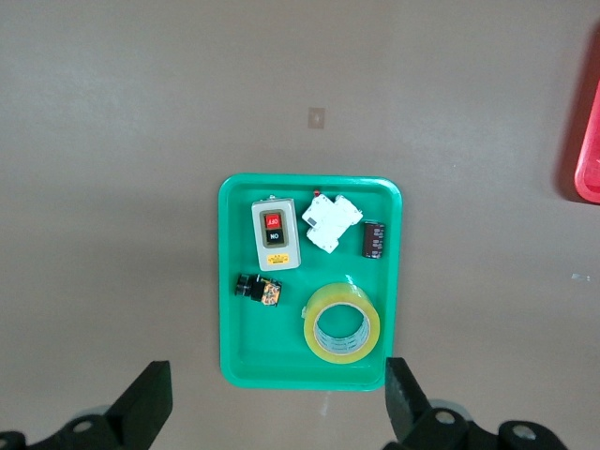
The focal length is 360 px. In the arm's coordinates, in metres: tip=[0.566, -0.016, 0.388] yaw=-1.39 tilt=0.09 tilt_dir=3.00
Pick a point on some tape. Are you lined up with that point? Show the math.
Tape: at (338, 351)
Where the gripper would land: (303, 224)
Error right in the image ≈ 0.049 m
Error up in the image ≈ -0.186 m
Image right, in the arm's axes = (cos(yaw), sin(yaw)) = (cos(-1.39), sin(-1.39)) = (0.180, -0.984)
Image up, in the arm's axes = (-sin(yaw), cos(yaw)) = (0.984, 0.180)
Move = error right × image right + error up × image up = 0.049 × (0.180, -0.984) + (-0.186) × (0.984, 0.180) = (-0.174, -0.082) m
New position = tip + move = (0.566, -0.016) + (-0.174, -0.082) = (0.392, -0.098) m
Distance to move = √((-0.174)² + (-0.082)²) = 0.192 m
Lined up (within 0.02 m)? 0.192 ≥ 0.02, so no
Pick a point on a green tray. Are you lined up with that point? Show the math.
Green tray: at (265, 352)
Where the gripper would land: (303, 224)
Error right in the image ≈ -0.065 m
Error up in the image ≈ -0.208 m
Image right, in the arm's axes = (cos(yaw), sin(yaw)) = (cos(-1.39), sin(-1.39)) = (0.180, -0.984)
Image up, in the arm's axes = (-sin(yaw), cos(yaw)) = (0.984, 0.180)
Move = error right × image right + error up × image up = -0.065 × (0.180, -0.984) + (-0.208) × (0.984, 0.180) = (-0.216, 0.027) m
New position = tip + move = (0.566, -0.016) + (-0.216, 0.027) = (0.350, 0.011) m
Distance to move = √((-0.216)² + 0.027²) = 0.218 m
Lined up (within 0.02 m)? 0.218 ≥ 0.02, so no
